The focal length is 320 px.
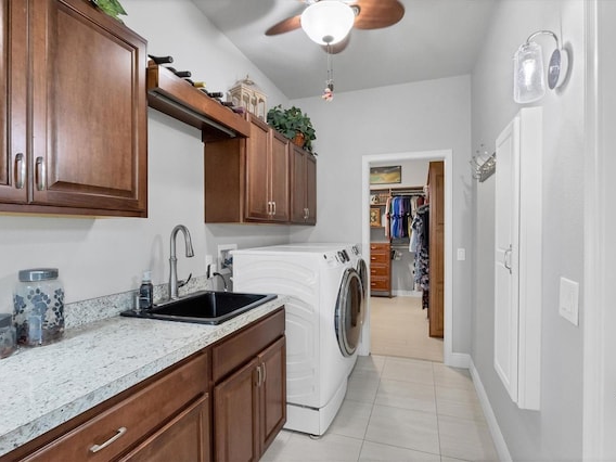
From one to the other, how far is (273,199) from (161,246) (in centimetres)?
98

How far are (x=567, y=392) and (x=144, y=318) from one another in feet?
5.59

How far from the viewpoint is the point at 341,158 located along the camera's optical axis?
353 cm

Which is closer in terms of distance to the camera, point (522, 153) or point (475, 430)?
point (522, 153)

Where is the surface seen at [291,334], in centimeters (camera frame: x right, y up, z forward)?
(-11, -69, 213)

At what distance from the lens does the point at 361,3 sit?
1.74 metres

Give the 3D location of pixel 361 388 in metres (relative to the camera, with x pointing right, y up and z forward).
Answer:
(0.45, -1.34, 2.70)

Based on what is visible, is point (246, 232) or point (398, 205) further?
point (398, 205)

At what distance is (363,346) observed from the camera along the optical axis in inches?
133

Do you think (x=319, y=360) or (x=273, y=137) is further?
(x=273, y=137)

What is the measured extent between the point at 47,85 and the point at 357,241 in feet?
9.40

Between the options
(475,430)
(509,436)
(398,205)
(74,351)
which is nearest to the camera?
(74,351)

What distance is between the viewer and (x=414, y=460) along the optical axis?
1.86 meters

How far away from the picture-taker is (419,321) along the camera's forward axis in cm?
456

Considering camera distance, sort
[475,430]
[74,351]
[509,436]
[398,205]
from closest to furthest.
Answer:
[74,351], [509,436], [475,430], [398,205]

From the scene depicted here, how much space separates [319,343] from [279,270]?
1.77 ft

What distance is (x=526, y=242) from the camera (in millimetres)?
1325

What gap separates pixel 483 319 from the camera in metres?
2.43

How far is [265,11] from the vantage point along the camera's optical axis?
7.20 ft

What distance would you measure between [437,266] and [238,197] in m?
2.63

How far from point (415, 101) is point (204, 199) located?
2.37 m

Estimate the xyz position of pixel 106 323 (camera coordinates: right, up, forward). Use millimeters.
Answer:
(-902, -416, 1438)

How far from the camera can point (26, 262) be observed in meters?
1.24
